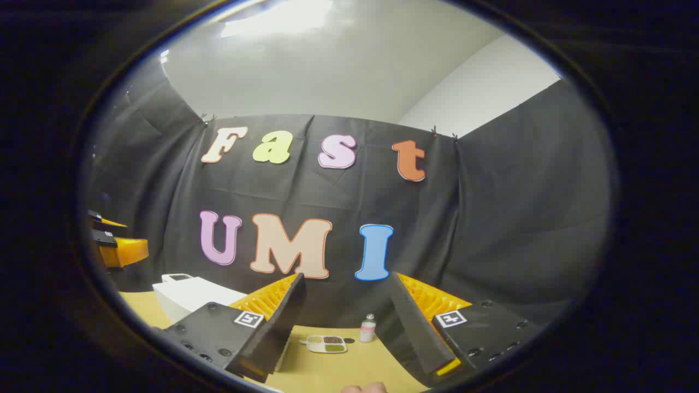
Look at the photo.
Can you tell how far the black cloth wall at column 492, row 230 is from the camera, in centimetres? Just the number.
61.1
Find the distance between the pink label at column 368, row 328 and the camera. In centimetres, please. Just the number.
53.3
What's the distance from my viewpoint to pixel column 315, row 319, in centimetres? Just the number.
66.2
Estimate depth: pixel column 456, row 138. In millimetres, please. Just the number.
1038
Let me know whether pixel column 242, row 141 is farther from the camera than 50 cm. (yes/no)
yes
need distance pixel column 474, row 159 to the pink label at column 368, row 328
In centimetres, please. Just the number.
113.4
